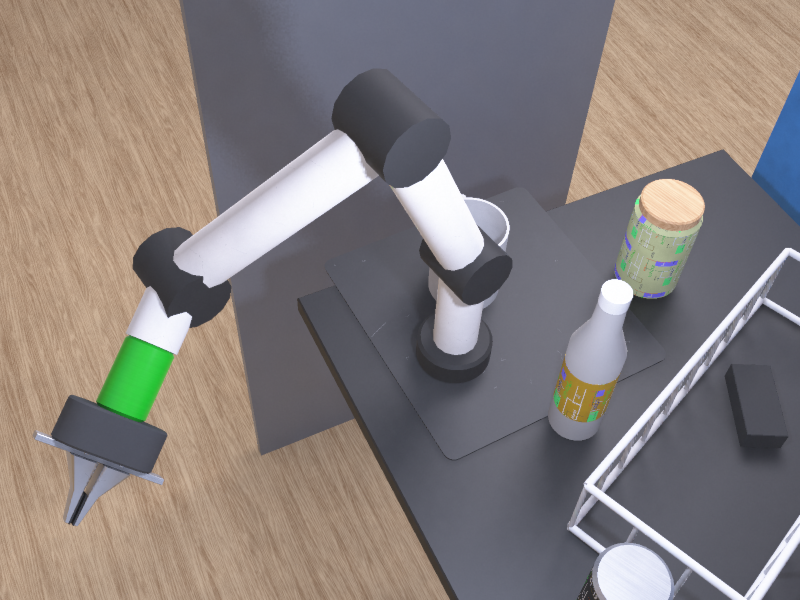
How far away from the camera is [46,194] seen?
2.53 m

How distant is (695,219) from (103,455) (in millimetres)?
692

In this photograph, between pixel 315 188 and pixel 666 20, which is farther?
pixel 666 20

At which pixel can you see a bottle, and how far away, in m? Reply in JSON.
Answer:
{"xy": [591, 366], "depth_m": 0.948}

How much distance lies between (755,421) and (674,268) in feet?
0.68

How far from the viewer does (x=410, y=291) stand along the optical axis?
1.18 meters

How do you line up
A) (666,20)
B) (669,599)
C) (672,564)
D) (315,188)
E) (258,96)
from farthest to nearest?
(666,20), (258,96), (672,564), (669,599), (315,188)

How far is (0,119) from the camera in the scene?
270.2cm

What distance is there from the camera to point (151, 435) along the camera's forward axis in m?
0.87

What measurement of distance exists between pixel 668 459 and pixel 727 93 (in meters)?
2.12

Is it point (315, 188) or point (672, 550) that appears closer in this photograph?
point (315, 188)

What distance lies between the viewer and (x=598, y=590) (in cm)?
84.3

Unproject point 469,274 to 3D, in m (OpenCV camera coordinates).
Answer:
(0.070, -0.026, 0.945)

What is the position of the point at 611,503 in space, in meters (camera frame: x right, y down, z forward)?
(0.203, 0.195, 0.903)

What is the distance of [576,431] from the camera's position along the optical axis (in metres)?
1.04

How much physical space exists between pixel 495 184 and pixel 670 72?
146.9 cm

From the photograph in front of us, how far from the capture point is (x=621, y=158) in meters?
2.69

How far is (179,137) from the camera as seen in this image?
2.68 metres
